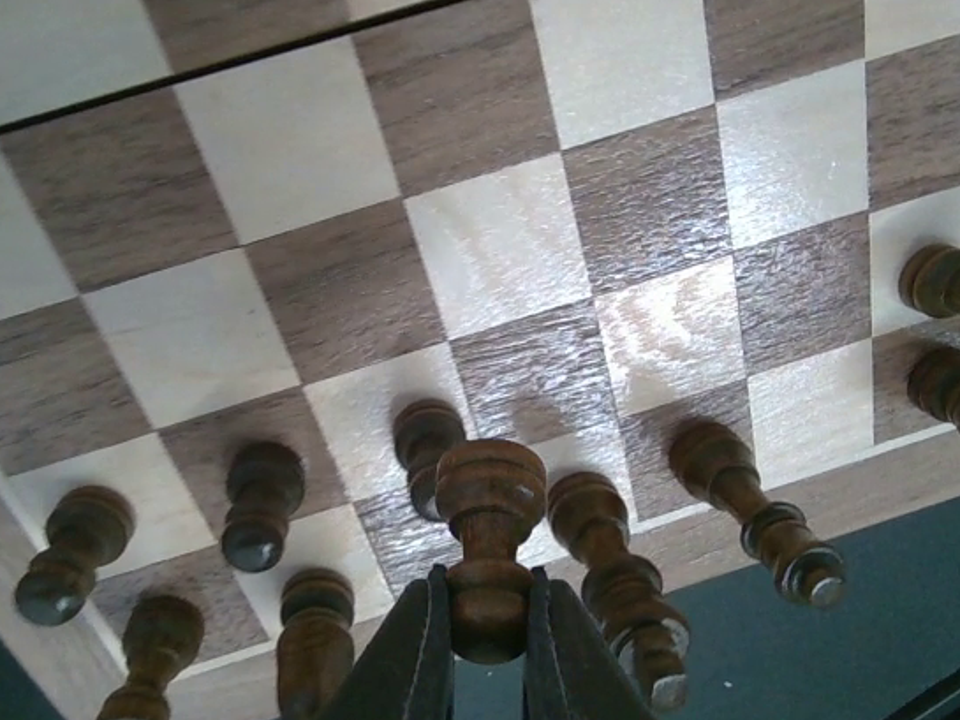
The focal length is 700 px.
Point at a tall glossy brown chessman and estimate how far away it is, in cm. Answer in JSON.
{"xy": [643, 625], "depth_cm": 11.8}
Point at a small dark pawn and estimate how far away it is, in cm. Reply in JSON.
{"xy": [266, 474], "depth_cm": 13.6}
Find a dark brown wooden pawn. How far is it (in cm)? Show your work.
Position in the image: (90, 523)
Edge pixels: (41, 624), (108, 490)
Span in pixels = √((108 − 41)² + (624 − 490)²) = 150 px
Physical span ≈ 2.8 cm
Depth = focal length × physical span ÷ span in pixels = 700 × 2.8 ÷ 150 = 13.1 cm
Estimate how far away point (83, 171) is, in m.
0.116
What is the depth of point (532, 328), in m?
0.142
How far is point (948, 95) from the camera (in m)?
0.136
